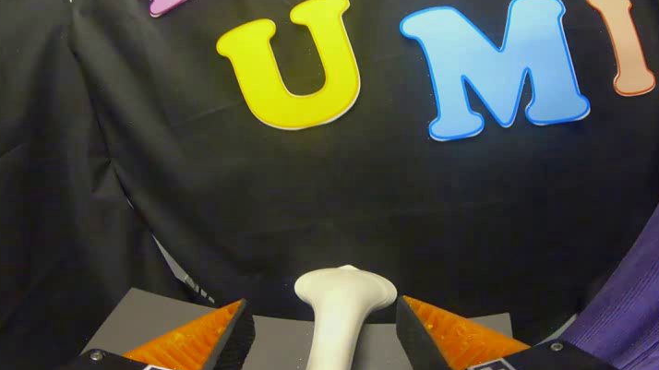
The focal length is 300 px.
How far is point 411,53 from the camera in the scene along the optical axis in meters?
0.529

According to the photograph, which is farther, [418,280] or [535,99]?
[418,280]

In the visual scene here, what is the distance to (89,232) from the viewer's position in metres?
0.665

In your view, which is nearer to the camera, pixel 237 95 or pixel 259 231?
pixel 237 95

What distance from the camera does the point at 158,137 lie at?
27.75 inches

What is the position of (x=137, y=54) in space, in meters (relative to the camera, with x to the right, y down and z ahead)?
(-0.497, -0.385, 0.598)

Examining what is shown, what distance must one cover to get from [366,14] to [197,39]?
0.390 metres

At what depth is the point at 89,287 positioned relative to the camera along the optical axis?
0.648 meters

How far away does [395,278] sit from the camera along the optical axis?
0.766 metres

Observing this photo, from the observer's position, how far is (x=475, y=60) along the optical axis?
0.489 meters

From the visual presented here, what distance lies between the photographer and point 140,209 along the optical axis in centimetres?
77.4

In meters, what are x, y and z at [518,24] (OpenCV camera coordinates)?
(0.369, -0.350, 0.417)

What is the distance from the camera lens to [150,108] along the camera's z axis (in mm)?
675

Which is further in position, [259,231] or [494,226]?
[259,231]

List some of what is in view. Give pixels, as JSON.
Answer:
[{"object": "white garment steamer", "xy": [331, 351]}]

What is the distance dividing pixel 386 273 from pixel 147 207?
714mm

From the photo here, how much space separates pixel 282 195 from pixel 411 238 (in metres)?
0.334

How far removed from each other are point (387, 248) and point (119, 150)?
0.811 metres
